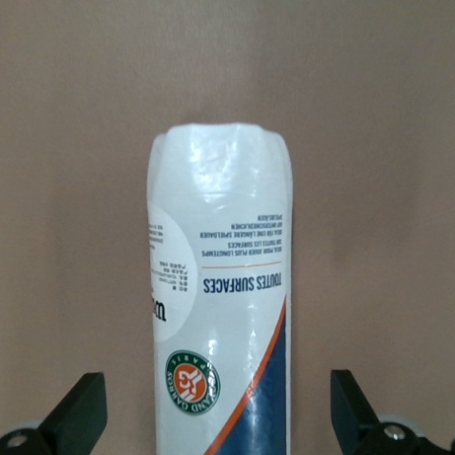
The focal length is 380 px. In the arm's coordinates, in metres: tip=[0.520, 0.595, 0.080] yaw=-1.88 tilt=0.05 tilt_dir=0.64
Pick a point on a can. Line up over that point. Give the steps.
Can: pixel (221, 326)
Where the gripper would land: (218, 373)
Error right in the image ≈ 0.002 m
Error up in the image ≈ 0.021 m
Image right, in the arm's axes = (cos(yaw), sin(yaw)) = (cos(-1.88), sin(-1.88)) = (-0.304, -0.953)
Image up, in the arm's axes = (-sin(yaw), cos(yaw)) = (0.953, -0.304)
Move = error right × image right + error up × image up = 0.002 × (-0.304, -0.953) + 0.021 × (0.953, -0.304) = (0.019, -0.008) m
New position = tip + move = (0.520, 0.595) + (0.019, -0.008) = (0.539, 0.587) m
Distance to move = √(0.019² + (-0.008)²) = 0.021 m
Lined up before moving (within 0.02 m)? 0.021 ≥ 0.02, so no
